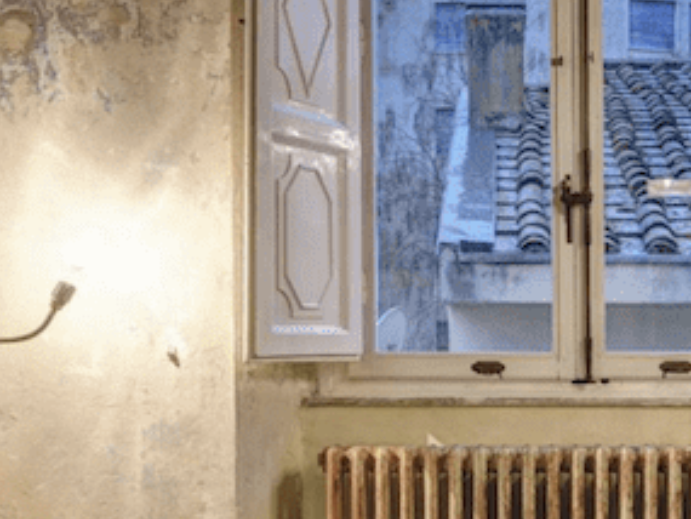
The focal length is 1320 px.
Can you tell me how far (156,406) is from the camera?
357 cm

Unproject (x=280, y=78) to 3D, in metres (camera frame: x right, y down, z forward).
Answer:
(-0.17, -0.48, 3.63)

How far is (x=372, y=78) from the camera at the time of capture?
13.4 ft

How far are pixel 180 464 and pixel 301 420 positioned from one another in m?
0.49

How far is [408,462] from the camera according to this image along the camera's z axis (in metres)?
3.69

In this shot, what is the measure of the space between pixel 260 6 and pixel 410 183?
79cm

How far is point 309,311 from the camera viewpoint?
145 inches

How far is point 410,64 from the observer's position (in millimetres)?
4091

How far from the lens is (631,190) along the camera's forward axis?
4.00 m

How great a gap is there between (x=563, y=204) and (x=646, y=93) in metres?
0.43

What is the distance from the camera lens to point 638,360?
3917mm

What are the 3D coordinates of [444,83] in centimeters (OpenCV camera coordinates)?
(31, -54, 408)

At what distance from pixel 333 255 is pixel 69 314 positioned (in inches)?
29.0

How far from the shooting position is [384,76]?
4.09 metres

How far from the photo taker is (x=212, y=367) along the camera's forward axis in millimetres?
3546

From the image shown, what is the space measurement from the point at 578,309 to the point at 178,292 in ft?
3.95

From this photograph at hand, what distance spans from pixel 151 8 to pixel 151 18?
0.08 feet

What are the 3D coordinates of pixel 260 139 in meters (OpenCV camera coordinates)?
(-0.22, -0.31, 3.54)
